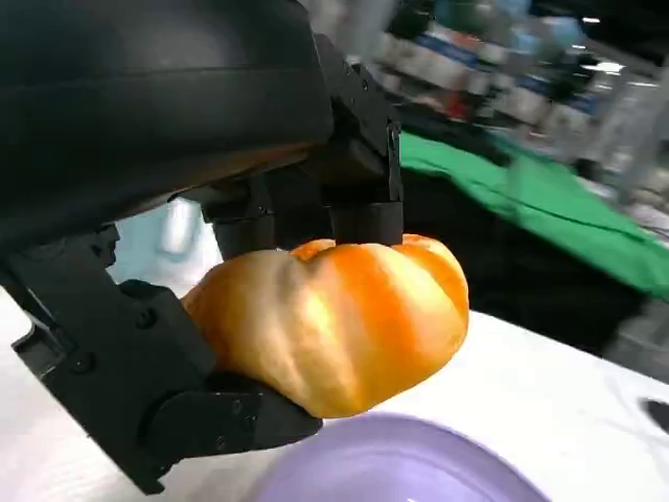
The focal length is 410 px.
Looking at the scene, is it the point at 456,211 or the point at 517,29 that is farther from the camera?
the point at 517,29

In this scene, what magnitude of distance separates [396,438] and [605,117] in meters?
5.867

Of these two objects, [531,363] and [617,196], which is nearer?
[531,363]

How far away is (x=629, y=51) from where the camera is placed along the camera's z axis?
457.4cm

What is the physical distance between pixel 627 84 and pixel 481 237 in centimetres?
548.3

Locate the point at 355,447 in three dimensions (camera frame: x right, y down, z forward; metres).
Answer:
(0.009, 0.114, 0.239)

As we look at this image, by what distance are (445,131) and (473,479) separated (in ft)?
2.952

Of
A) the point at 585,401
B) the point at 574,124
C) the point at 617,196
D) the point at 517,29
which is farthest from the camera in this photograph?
the point at 574,124

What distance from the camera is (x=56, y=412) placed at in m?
0.214

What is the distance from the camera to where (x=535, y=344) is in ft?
1.534

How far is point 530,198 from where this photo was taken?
703mm

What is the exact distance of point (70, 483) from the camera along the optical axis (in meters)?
0.188

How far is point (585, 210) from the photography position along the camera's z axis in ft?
2.499

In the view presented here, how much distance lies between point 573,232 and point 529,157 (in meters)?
0.629

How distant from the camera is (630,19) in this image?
4.161 metres

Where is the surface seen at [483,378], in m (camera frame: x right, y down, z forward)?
(0.132, 0.116, 0.378)

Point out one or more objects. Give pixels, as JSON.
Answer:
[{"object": "roll", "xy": [335, 319]}]

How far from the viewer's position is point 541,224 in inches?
25.61
